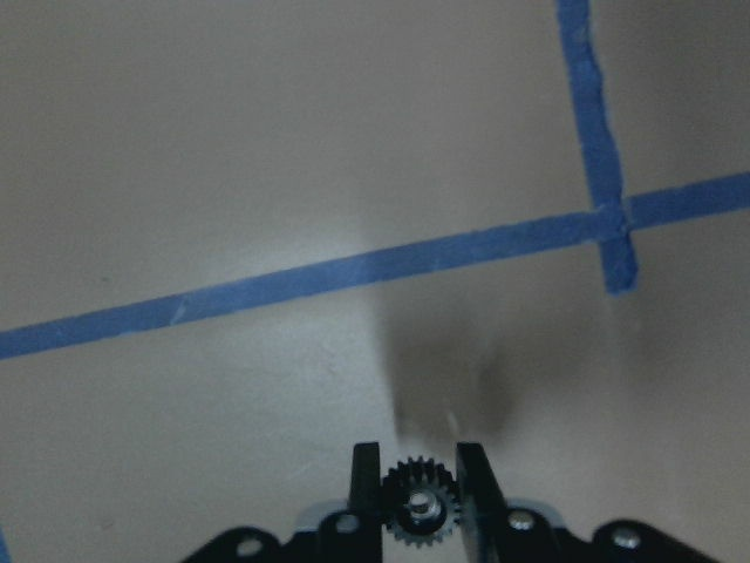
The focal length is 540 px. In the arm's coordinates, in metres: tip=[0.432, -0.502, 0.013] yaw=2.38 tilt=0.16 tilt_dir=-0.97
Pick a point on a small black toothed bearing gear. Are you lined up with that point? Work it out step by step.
Small black toothed bearing gear: pixel (420, 489)
Where the gripper would land: (417, 479)
Gap right in the picture ≈ 0.002 m
Gap up in the picture ≈ 0.005 m
Picture right, in the arm's axes = (cos(yaw), sin(yaw)) = (cos(2.38), sin(2.38)) = (-0.724, 0.690)
Picture up, in the arm's axes = (-sin(yaw), cos(yaw)) = (-0.690, -0.724)
Move = gap right × picture right + gap up × picture up = 0.002 × (-0.724, 0.690) + 0.005 × (-0.690, -0.724) = (-0.005, -0.002) m
Goal = tip + move = (0.432, -0.502) + (-0.005, -0.002) = (0.427, -0.504) m
Distance to move = √((-0.005)² + (-0.002)²) = 0.005 m
Lined up (within 0.02 m)? 0.005 < 0.02, so yes
